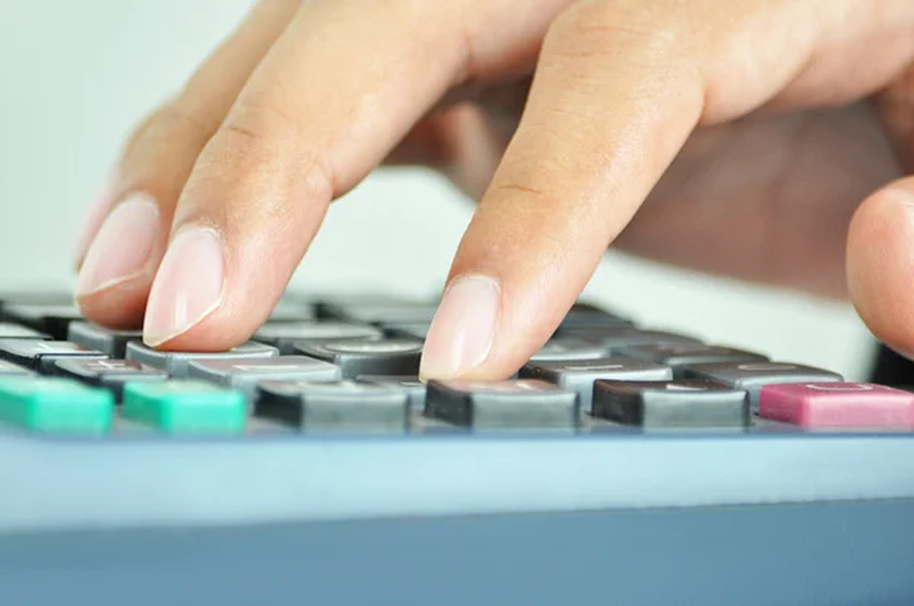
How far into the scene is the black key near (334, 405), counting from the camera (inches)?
I'd estimate 6.8 inches.
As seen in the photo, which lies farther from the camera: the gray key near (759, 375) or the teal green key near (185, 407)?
Farther: the gray key
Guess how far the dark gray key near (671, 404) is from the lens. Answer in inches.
The depth is 7.4 inches.
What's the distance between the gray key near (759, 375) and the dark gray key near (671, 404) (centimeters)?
They're about 3.0 centimeters apart.
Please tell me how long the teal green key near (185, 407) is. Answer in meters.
Approximately 0.011 meters.
